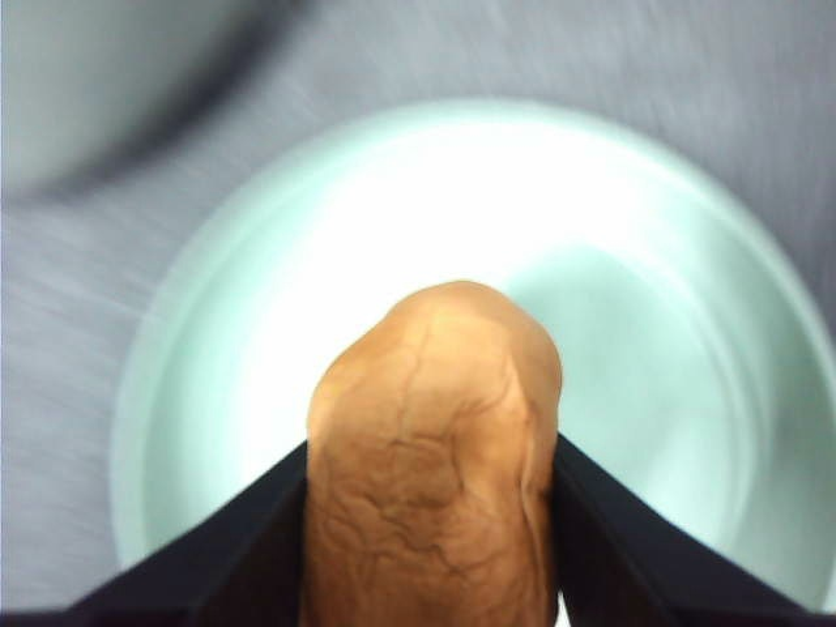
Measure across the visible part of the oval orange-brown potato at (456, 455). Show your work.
Actual size ≈ 4.0 cm
Edge pixels: (309, 452), (552, 458)
Apparent size = sqrt((552 - 309)^2 + (458 - 452)^2) = 243 px
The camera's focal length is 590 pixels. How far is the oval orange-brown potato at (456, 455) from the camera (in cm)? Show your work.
Distance from the camera = focal length * actual size / apparent size = 590 * 4.0 / 243 = 9.7 cm
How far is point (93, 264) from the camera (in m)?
0.235
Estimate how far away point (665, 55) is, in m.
0.198
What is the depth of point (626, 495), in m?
0.097
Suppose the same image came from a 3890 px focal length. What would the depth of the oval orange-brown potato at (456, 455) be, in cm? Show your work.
Distance from the camera = focal length * actual size / apparent size = 3890 * 4.0 / 243 = 64.0 cm
